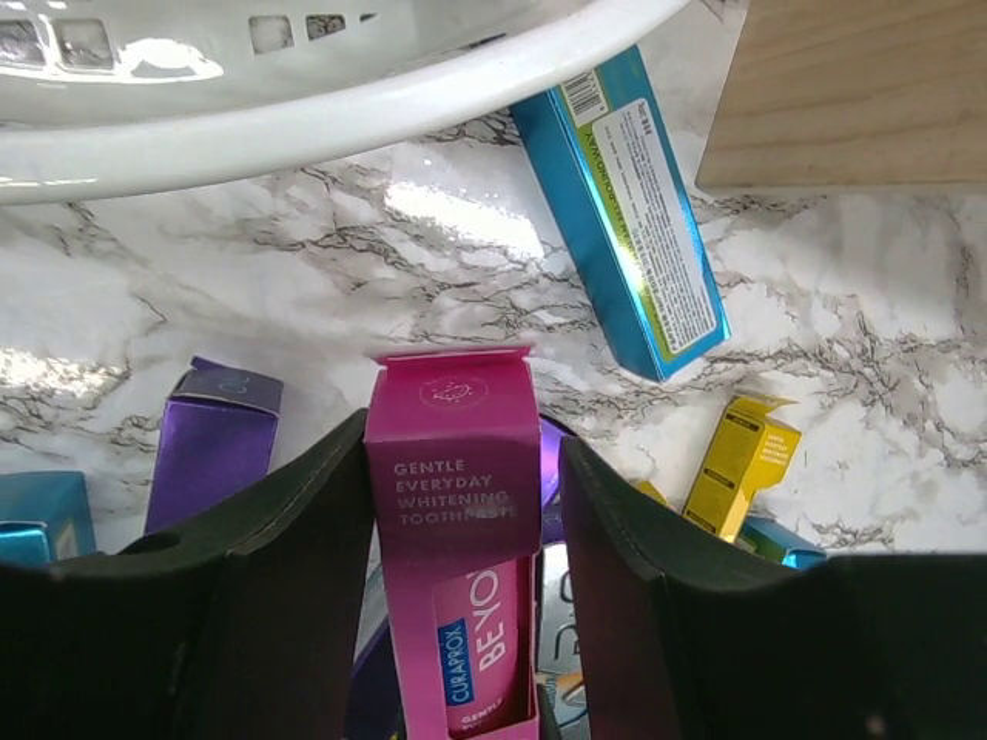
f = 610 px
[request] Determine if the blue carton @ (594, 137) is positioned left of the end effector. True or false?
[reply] false
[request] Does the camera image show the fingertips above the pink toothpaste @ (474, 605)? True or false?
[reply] true
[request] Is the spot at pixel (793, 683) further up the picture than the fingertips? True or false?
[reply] false
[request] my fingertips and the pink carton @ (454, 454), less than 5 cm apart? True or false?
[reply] true
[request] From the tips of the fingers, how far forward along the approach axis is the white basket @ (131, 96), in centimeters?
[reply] 14.7
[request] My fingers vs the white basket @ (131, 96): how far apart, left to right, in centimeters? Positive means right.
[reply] -13.3
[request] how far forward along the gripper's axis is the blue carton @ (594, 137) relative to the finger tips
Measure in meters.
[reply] 0.167
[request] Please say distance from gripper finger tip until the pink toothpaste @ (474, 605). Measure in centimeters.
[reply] 3.7
